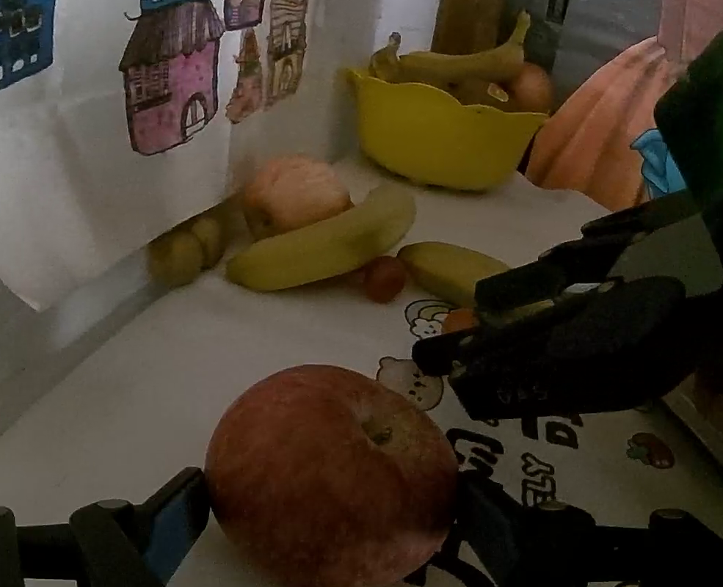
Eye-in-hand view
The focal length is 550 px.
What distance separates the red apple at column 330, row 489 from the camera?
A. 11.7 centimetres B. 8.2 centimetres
A. 11.7 centimetres
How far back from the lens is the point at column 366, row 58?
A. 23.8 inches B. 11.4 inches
A. 23.8 inches
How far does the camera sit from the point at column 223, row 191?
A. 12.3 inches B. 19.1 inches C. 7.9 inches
A. 12.3 inches
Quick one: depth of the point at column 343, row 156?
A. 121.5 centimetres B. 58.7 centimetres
B. 58.7 centimetres
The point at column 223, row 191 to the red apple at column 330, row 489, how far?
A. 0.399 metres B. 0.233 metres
B. 0.233 metres
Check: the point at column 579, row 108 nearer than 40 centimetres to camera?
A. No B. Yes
A. No
